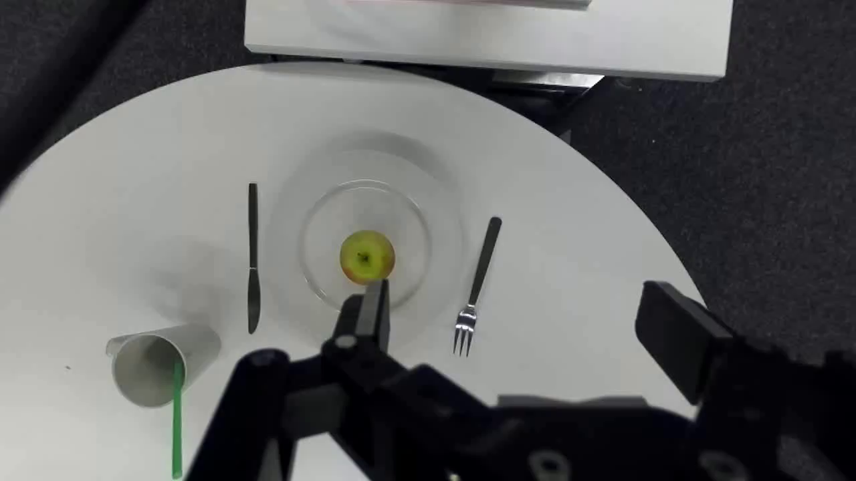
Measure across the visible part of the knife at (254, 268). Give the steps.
Actual span ≈ 20.1 cm
Edge pixels: (254, 183), (254, 331)
Span in the image = 331 - 183 = 148 px
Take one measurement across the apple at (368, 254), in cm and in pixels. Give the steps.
Actual span ≈ 6.5 cm
Edge pixels: (340, 264), (393, 247)
Span in the image = √((393 - 340)² + (264 - 247)²) = 56 px
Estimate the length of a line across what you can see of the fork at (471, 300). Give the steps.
Actual span ≈ 18.7 cm
Edge pixels: (458, 352), (492, 217)
Span in the image = √((492 - 458)² + (352 - 217)²) = 139 px
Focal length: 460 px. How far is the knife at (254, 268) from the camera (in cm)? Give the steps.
Distance from the camera = focal length × actual span / span in the image = 460 × 20.1 / 148 = 62.5 cm
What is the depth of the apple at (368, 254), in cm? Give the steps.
Distance from the camera = focal length × actual span / span in the image = 460 × 6.5 / 56 = 53.4 cm
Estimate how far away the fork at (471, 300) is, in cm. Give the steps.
Distance from the camera = focal length × actual span / span in the image = 460 × 18.7 / 139 = 61.9 cm
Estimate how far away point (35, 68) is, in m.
1.301
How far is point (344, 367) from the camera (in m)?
0.107
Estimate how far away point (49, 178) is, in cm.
62.2
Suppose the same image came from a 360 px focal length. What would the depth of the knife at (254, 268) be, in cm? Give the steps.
Distance from the camera = focal length × actual span / span in the image = 360 × 20.1 / 148 = 48.9 cm
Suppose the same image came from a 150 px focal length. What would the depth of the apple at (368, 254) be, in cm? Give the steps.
Distance from the camera = focal length × actual span / span in the image = 150 × 6.5 / 56 = 17.4 cm
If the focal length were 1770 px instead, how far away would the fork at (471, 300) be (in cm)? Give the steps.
Distance from the camera = focal length × actual span / span in the image = 1770 × 18.7 / 139 = 238.1 cm
